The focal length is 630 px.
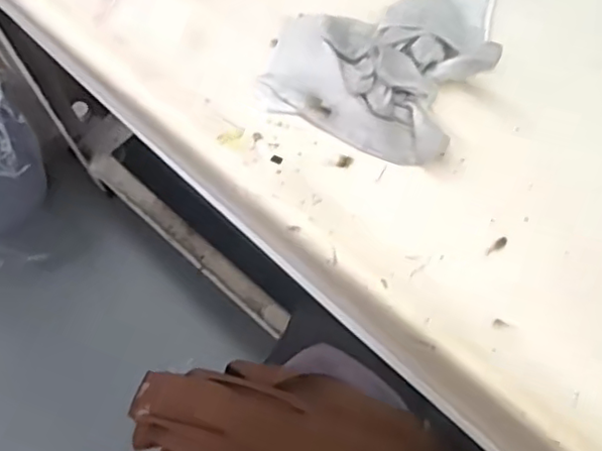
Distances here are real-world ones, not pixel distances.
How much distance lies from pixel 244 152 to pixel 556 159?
0.666 feet

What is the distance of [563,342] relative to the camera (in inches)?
13.93

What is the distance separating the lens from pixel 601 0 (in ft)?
1.542

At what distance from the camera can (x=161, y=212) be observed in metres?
1.143

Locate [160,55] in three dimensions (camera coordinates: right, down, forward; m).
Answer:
(-0.101, -0.122, 0.461)

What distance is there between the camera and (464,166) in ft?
1.357

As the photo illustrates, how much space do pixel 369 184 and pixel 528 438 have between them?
0.177 metres

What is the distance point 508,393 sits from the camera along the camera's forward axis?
1.143 feet

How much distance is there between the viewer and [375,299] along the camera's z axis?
1.248ft

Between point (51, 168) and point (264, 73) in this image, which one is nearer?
point (264, 73)

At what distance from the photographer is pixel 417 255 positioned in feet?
1.265

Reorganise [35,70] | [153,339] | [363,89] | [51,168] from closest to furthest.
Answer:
[363,89]
[35,70]
[51,168]
[153,339]

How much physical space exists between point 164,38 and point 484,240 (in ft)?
0.882

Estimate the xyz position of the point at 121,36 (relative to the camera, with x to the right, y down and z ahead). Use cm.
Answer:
(-13.1, -13.8, 47.0)

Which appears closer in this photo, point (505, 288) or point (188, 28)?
point (505, 288)

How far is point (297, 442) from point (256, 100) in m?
0.236

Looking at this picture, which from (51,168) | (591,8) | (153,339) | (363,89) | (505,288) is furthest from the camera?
(153,339)

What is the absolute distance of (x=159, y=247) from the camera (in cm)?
134.2

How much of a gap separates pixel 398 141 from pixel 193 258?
2.464 ft

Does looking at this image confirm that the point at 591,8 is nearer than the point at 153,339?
Yes

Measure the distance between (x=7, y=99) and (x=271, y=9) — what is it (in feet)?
2.516

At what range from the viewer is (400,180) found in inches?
16.15

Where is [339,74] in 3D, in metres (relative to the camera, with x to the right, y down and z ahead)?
(0.026, -0.101, 0.426)
